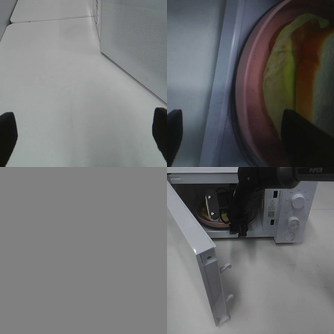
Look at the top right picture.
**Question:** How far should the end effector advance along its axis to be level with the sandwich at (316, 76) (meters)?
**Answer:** 0.073m

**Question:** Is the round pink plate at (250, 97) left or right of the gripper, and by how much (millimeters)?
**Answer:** right: 21mm

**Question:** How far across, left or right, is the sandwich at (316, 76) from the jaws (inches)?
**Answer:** right: 3.6in

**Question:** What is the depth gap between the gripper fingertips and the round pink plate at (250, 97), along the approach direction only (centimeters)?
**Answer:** 6.9cm

